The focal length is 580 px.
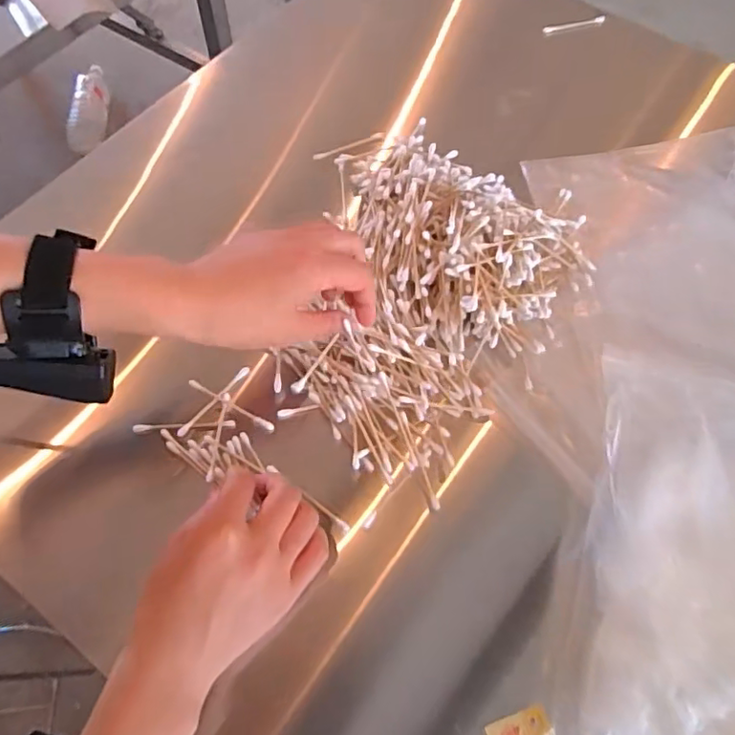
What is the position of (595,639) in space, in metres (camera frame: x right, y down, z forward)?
(0.131, 0.157, 0.330)

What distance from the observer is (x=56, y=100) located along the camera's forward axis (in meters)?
1.316

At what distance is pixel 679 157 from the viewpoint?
0.542m

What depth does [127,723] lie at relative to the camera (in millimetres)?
274

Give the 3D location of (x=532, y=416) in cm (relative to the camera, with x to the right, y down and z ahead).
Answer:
(12.1, 3.7, 42.5)

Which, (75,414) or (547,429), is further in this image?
(75,414)

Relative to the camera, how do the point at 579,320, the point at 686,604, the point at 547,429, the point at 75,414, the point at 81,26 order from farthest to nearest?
the point at 81,26 → the point at 75,414 → the point at 579,320 → the point at 547,429 → the point at 686,604

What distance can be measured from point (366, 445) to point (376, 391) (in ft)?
0.132

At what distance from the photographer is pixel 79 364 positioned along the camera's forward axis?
0.329m

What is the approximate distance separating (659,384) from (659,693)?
20.4cm

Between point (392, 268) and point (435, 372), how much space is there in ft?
0.328

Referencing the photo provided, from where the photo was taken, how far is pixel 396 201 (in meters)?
0.480

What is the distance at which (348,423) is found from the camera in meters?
0.419

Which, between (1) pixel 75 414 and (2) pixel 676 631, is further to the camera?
(1) pixel 75 414

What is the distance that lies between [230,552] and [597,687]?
0.702 ft

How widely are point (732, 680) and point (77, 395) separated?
1.328 ft

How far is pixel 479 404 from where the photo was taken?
423 millimetres

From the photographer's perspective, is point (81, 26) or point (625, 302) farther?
point (81, 26)

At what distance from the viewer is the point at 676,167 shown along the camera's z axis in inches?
21.32

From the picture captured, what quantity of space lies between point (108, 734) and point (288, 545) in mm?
125

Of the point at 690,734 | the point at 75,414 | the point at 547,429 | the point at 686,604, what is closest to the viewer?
the point at 690,734

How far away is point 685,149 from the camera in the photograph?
0.542 metres

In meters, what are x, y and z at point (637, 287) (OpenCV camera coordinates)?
(0.227, -0.066, 0.495)
